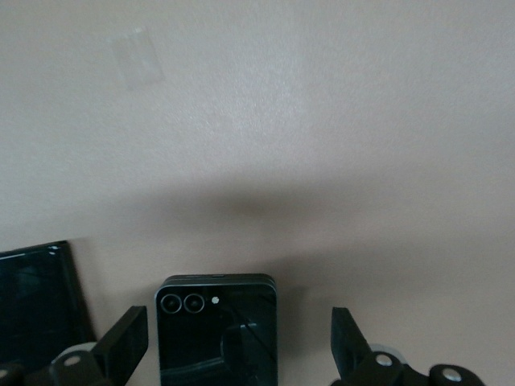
Q1. If the image were wrongly displayed as its mirror image, which way would one look from the longer black slab phone at (x=37, y=301) to find the small black flip phone at (x=216, y=329), right or left?
A1. left

Q2. If you stuck a marker halfway between the longer black slab phone at (x=37, y=301) and the small black flip phone at (x=216, y=329), which side of the marker would the longer black slab phone at (x=37, y=301) be on, left or right?
A2. left

